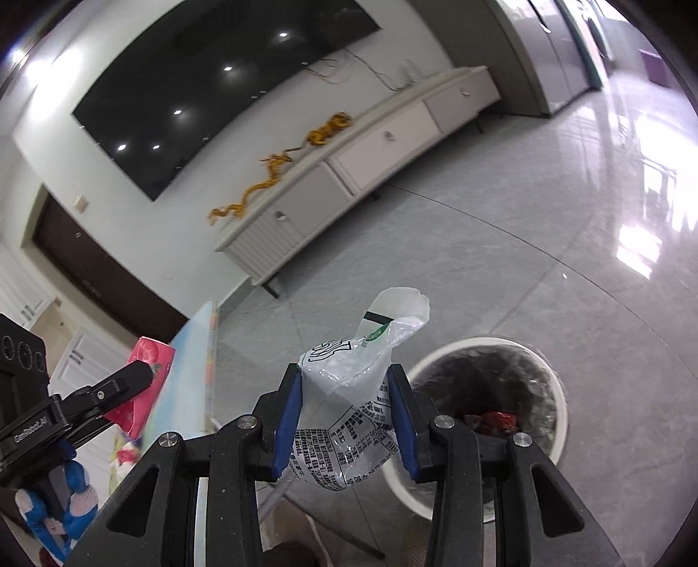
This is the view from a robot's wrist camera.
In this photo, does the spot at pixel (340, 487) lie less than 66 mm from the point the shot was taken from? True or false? False.
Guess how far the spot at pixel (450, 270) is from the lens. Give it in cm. ~79.8 cm.
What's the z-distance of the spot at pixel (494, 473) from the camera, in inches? ~2.5 in.
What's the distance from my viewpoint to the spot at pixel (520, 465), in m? ~0.054 m.
